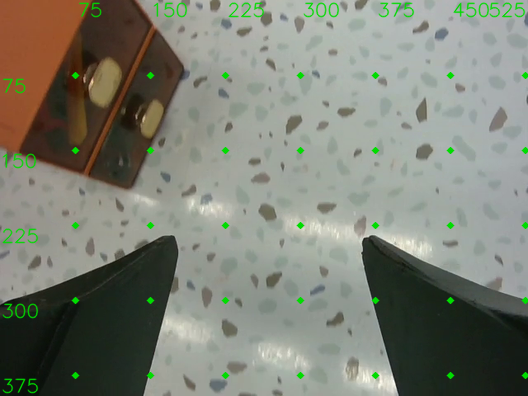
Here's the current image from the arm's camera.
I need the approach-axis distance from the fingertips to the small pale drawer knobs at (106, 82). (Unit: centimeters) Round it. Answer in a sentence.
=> The approach depth from the fingertips to the small pale drawer knobs at (106, 82) is about 18 centimeters.
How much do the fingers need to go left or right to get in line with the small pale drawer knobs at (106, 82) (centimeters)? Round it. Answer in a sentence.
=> Measured sideways from the fingers, the position of the small pale drawer knobs at (106, 82) is 14 centimeters to the left.
